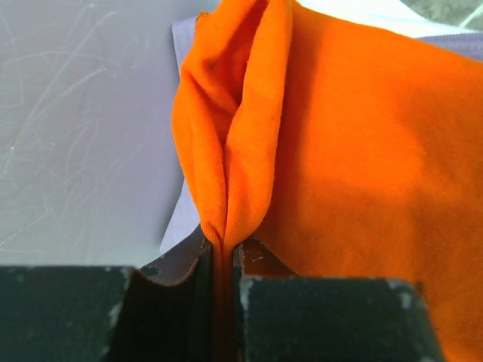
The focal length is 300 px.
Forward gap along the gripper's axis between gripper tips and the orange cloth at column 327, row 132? About 3 cm
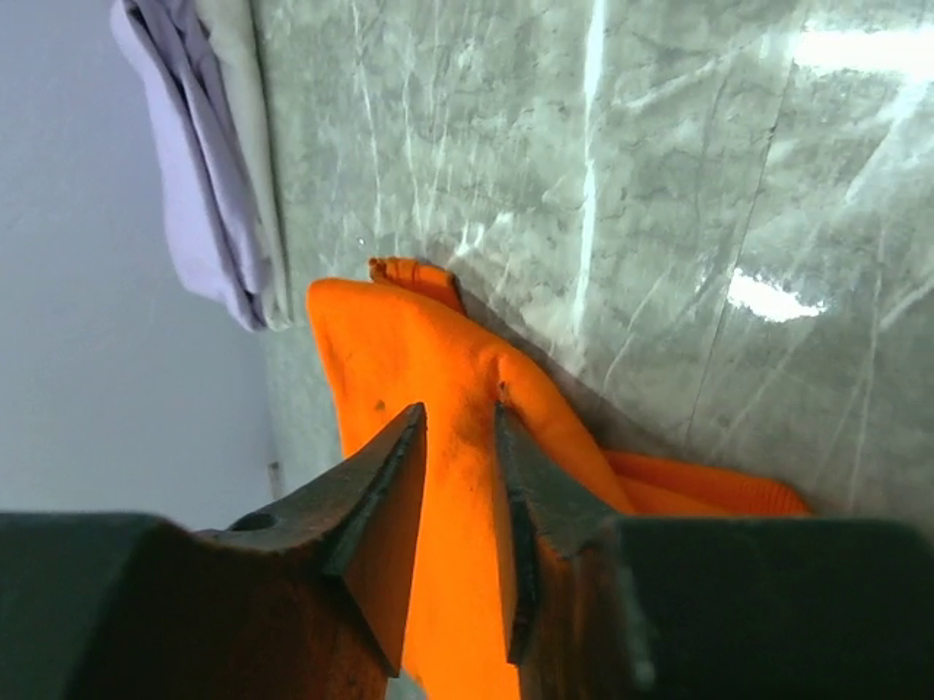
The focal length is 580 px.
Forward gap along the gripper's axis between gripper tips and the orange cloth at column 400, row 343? About 3 cm
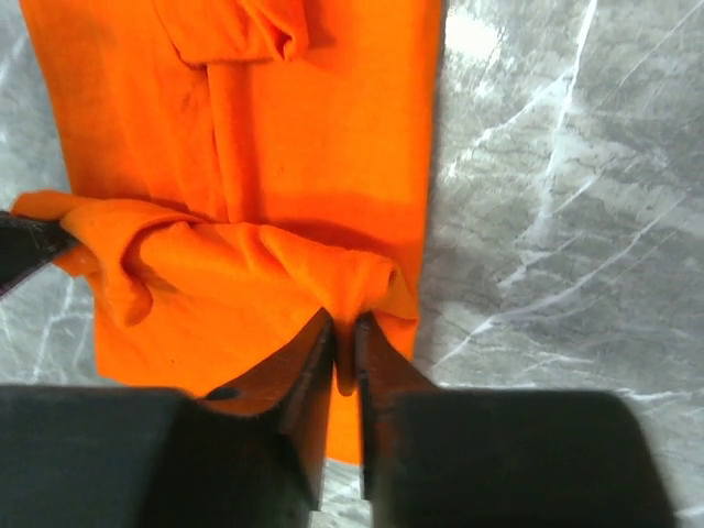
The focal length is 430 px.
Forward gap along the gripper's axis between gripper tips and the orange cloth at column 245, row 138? About 7 cm
